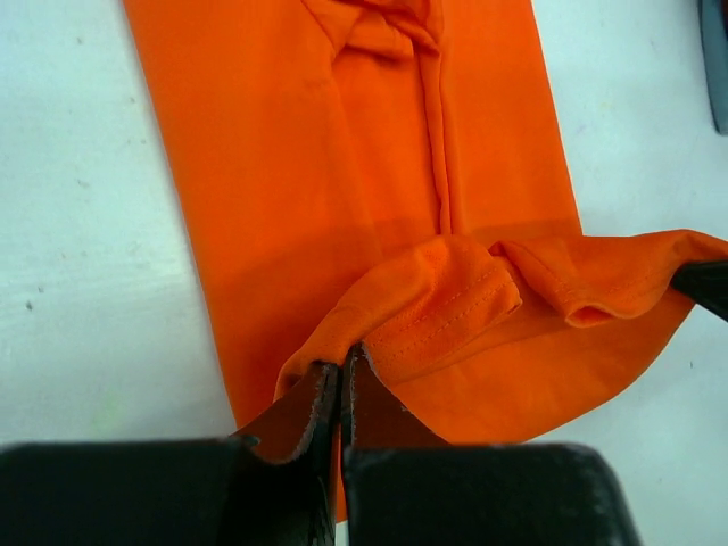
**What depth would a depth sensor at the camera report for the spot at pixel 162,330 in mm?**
177 millimeters

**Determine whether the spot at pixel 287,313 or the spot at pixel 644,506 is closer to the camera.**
the spot at pixel 287,313

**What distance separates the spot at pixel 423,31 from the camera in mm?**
243 millimeters

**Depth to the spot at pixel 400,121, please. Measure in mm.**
239 millimeters

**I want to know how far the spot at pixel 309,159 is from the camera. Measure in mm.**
208 millimeters

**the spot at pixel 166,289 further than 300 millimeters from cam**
nope

